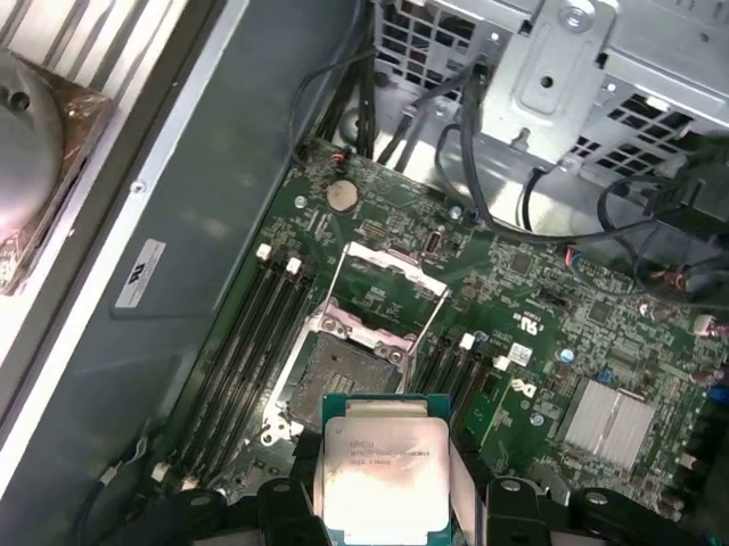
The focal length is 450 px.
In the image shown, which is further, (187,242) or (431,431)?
(187,242)

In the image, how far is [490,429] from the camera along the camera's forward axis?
28.0 cm

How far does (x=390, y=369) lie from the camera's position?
0.926 ft

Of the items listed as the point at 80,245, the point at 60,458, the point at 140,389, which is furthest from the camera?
the point at 140,389

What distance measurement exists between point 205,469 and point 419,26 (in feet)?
0.953

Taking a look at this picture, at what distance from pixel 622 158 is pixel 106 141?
0.354 meters

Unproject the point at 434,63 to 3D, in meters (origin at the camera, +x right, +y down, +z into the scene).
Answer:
(0.044, -0.131, 0.273)

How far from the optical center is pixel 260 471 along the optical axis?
0.912 feet

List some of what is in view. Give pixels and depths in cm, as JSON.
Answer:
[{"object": "green circuit board", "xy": [537, 340], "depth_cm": 28.6}, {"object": "cpu cover", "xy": [393, 265], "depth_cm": 29.2}]

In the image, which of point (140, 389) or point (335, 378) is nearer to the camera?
point (140, 389)

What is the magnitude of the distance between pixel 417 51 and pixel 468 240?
119 millimetres

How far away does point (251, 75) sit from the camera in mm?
189

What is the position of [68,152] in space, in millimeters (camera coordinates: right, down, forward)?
(-208, -89, 317)

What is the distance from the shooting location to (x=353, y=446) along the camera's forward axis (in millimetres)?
155

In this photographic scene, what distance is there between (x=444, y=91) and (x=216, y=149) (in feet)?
0.548

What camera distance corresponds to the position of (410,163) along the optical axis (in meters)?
0.311

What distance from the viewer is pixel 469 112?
0.742ft

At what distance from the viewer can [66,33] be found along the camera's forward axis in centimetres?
33.2
